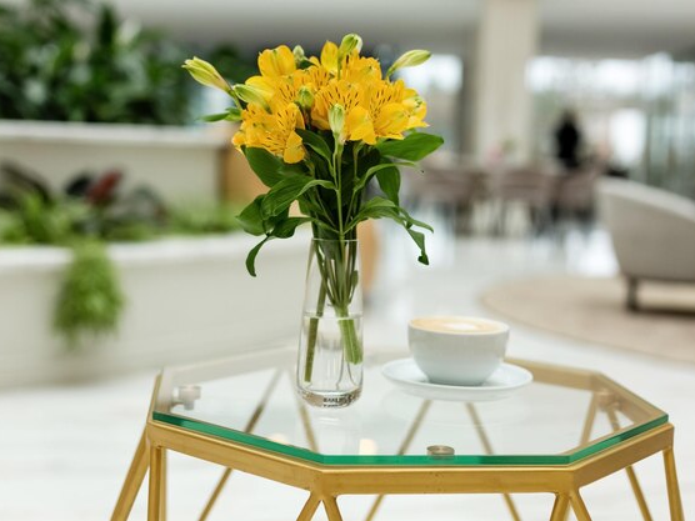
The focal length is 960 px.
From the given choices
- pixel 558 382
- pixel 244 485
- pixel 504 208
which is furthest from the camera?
pixel 504 208

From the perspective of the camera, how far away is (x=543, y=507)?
276 cm

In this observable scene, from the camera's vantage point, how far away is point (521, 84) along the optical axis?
13843mm

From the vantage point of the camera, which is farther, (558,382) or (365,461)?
(558,382)

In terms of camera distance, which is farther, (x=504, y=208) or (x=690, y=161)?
(x=690, y=161)

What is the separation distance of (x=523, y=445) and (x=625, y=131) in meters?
21.2

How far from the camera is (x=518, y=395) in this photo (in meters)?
1.86

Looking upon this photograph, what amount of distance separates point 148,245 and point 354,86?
322cm

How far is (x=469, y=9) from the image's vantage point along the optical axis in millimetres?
14943

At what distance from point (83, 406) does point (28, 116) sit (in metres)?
2.29

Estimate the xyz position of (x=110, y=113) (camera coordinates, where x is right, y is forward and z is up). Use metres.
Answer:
(-1.42, 5.73, 0.88)

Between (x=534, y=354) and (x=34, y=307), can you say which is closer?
(x=34, y=307)

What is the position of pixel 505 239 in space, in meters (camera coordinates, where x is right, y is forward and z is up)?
(2.01, 12.17, 0.27)

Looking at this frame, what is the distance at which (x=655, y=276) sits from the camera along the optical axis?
6423mm

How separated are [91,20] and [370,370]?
16290mm

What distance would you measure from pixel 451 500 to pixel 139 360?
6.82ft

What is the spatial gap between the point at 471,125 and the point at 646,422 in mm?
18210

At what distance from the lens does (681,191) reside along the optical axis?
18861 mm

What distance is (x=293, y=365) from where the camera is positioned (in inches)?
81.3

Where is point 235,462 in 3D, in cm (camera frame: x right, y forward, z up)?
(-18, 151, -32)

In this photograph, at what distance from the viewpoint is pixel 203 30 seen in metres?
18.4

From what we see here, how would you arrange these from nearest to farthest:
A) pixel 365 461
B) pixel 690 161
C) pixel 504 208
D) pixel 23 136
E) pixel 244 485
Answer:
pixel 365 461, pixel 244 485, pixel 23 136, pixel 504 208, pixel 690 161

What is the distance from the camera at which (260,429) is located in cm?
163
